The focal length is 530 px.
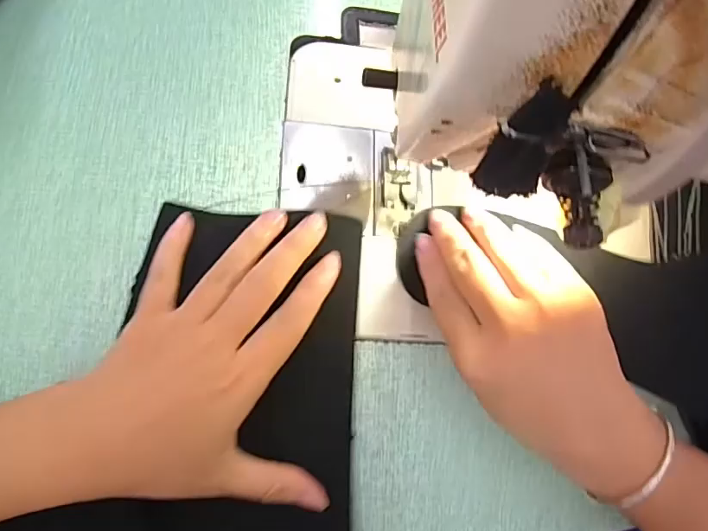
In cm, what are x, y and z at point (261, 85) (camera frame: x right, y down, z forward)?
(-5.2, -10.5, 29.5)

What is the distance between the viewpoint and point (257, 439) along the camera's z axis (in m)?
0.24

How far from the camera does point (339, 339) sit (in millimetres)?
262

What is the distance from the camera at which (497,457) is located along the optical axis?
273mm

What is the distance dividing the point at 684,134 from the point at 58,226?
28.5cm

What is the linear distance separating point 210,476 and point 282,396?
0.171 feet

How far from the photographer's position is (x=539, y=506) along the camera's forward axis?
27.1 cm

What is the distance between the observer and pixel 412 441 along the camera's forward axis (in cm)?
26.6

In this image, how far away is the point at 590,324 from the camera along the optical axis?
215 millimetres

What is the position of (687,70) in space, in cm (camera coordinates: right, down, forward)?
(8.8, -5.2, 11.2)

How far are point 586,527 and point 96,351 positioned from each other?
298mm

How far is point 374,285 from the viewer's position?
27.8 cm

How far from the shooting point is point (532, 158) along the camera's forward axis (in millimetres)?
141

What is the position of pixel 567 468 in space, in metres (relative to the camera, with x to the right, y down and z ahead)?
(0.100, 0.091, 0.218)

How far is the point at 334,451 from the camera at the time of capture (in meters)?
0.25
